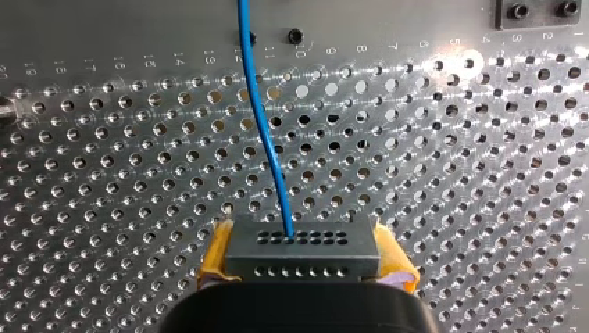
- What distance is the surface at [406, 46] from the camera at? Answer in metres. Digits only.
= 0.274
- Distance of the surface at [448, 93] from the lens? Answer in metres. Digits only.
= 0.282
- How far off is the surface at [406, 182] from whoever took this picture? Answer in metres. Digits only.
= 0.303
